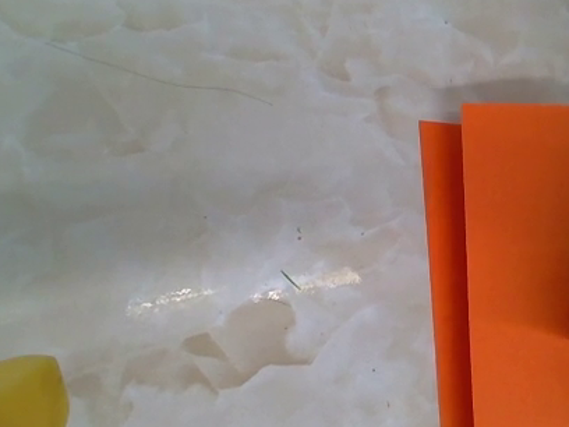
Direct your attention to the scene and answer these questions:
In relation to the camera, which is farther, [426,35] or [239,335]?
[426,35]

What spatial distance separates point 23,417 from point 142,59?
135 mm

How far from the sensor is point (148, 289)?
0.18 m

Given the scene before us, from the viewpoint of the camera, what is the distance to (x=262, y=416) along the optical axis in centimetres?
19.2

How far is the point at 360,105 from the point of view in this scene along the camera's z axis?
0.22m

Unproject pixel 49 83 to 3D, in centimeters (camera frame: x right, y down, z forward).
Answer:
(-7.6, -4.2, 18.1)

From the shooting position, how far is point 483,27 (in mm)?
247

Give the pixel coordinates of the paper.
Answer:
[536,293]

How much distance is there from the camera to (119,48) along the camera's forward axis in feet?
0.62

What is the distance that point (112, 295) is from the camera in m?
0.18

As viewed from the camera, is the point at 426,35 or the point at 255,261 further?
the point at 426,35

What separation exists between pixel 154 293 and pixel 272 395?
0.05m

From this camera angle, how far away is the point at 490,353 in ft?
0.67

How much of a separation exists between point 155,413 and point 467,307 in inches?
5.02

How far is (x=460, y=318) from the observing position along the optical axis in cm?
22.3

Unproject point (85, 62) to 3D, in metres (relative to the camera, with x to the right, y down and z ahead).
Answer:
(-0.066, -0.051, 0.186)

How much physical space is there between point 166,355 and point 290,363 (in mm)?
43

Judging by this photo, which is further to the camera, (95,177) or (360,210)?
(360,210)
